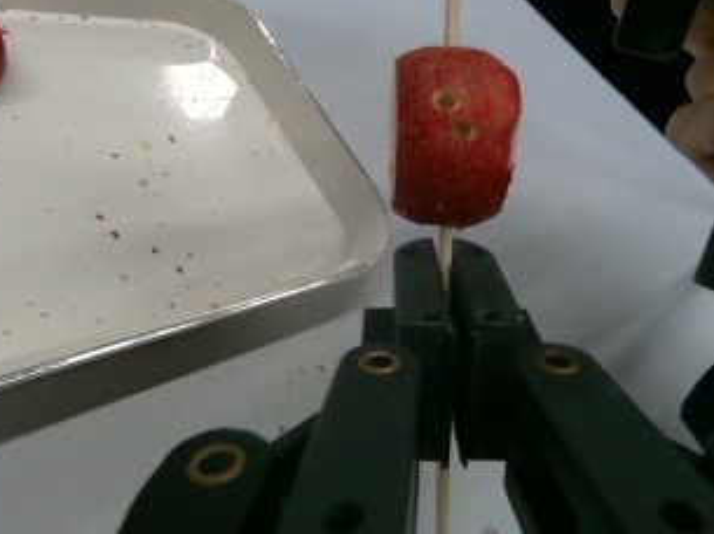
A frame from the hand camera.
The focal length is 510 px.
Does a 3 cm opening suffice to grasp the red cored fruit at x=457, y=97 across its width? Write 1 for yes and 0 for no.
1
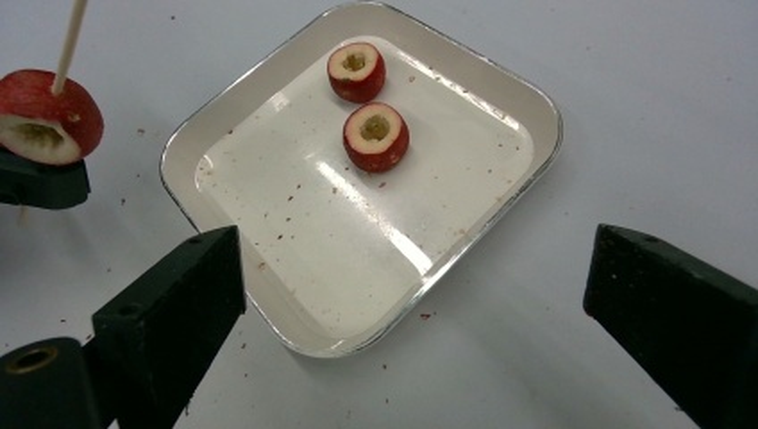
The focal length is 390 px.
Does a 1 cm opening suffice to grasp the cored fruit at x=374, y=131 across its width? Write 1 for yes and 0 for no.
0
